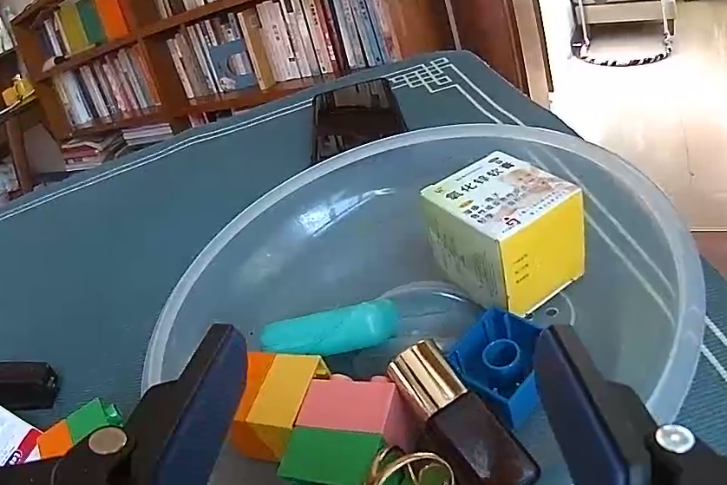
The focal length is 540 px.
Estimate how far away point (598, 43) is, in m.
2.96
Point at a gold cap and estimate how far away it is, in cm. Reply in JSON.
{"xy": [422, 371], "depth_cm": 16.4}
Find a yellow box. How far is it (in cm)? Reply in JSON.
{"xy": [503, 223], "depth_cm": 18.7}
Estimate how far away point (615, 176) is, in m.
0.21
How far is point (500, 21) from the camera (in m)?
1.19
